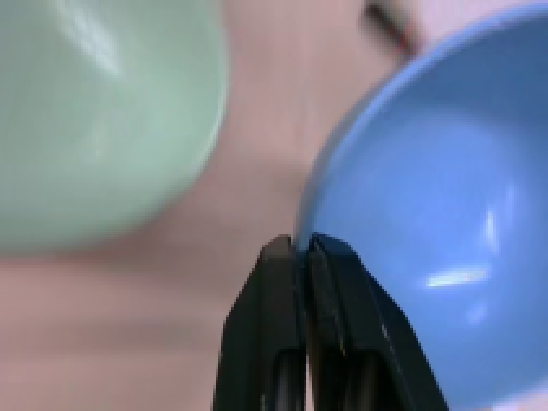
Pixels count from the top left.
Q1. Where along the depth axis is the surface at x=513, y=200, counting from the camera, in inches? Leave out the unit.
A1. 5.3

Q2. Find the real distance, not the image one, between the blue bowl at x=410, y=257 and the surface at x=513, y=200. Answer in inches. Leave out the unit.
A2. 1.8

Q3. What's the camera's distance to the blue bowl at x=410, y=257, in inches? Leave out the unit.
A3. 5.4

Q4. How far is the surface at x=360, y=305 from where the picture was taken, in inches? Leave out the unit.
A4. 2.6

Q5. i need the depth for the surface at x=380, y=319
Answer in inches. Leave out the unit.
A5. 2.5

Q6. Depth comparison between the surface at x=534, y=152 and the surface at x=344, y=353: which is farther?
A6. surface at x=534, y=152

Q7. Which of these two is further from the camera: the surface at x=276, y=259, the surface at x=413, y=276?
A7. surface at x=413, y=276

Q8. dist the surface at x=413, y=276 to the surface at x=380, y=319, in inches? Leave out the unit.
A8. 3.3

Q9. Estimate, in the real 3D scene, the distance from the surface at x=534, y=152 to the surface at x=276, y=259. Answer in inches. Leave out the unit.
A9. 4.7

